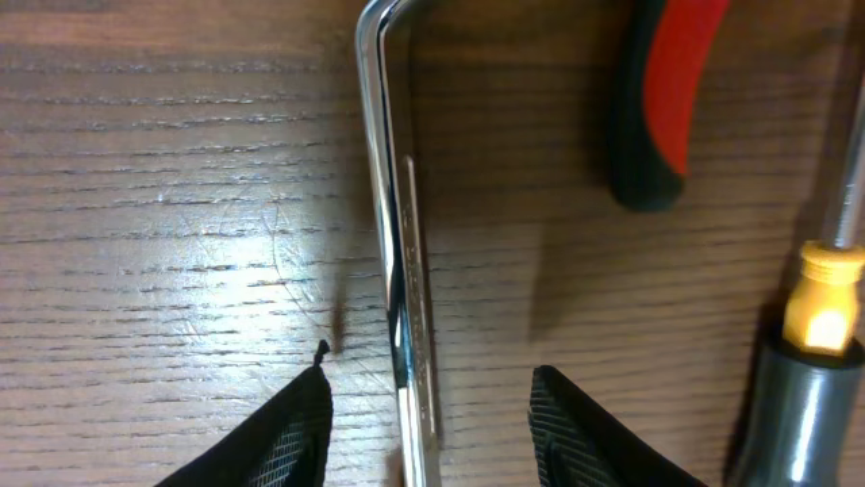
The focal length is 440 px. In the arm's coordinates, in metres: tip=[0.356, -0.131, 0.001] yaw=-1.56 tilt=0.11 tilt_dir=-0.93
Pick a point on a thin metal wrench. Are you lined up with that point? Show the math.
Thin metal wrench: pixel (398, 156)
Going straight down, the gripper lands at: (425, 381)
Gap right in the image ≈ -0.004 m
Gap up in the image ≈ 0.052 m
Image right, in the arm's axes = (cos(yaw), sin(yaw)) = (cos(-1.56), sin(-1.56)) = (0.011, -1.000)
Image up, in the arm's axes = (-sin(yaw), cos(yaw)) = (1.000, 0.011)
Move = gap right × image right + gap up × image up = -0.004 × (0.011, -1.000) + 0.052 × (1.000, 0.011) = (0.052, 0.005) m
New position = tip + move = (0.356, -0.131) + (0.052, 0.005) = (0.408, -0.126) m
Length of the move = √(0.052² + 0.005²) = 0.052 m
Lined up (within 0.02 m)? 0.052 ≥ 0.02, so no
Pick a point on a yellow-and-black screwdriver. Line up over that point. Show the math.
Yellow-and-black screwdriver: pixel (812, 359)
Going straight down, the gripper lands at: (425, 381)
Gap right in the image ≈ 0.086 m
Gap up in the image ≈ 0.009 m
Image right, in the arm's axes = (cos(yaw), sin(yaw)) = (cos(-1.56), sin(-1.56)) = (0.011, -1.000)
Image up, in the arm's axes = (-sin(yaw), cos(yaw)) = (1.000, 0.011)
Move = gap right × image right + gap up × image up = 0.086 × (0.011, -1.000) + 0.009 × (1.000, 0.011) = (0.010, -0.086) m
New position = tip + move = (0.356, -0.131) + (0.010, -0.086) = (0.366, -0.217) m
Length of the move = √(0.010² + (-0.086)²) = 0.087 m
Already lined up (within 0.02 m)? 0.087 ≥ 0.02, so no
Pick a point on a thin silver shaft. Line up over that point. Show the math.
Thin silver shaft: pixel (842, 218)
Going straight down, the gripper lands at: (425, 381)
Gap right in the image ≈ 0.086 m
Gap up in the image ≈ 0.040 m
Image right, in the arm's axes = (cos(yaw), sin(yaw)) = (cos(-1.56), sin(-1.56)) = (0.011, -1.000)
Image up, in the arm's axes = (-sin(yaw), cos(yaw)) = (1.000, 0.011)
Move = gap right × image right + gap up × image up = 0.086 × (0.011, -1.000) + 0.040 × (1.000, 0.011) = (0.041, -0.086) m
New position = tip + move = (0.356, -0.131) + (0.041, -0.086) = (0.397, -0.217) m
Length of the move = √(0.041² + (-0.086)²) = 0.095 m
Already lined up (within 0.02 m)? 0.095 ≥ 0.02, so no
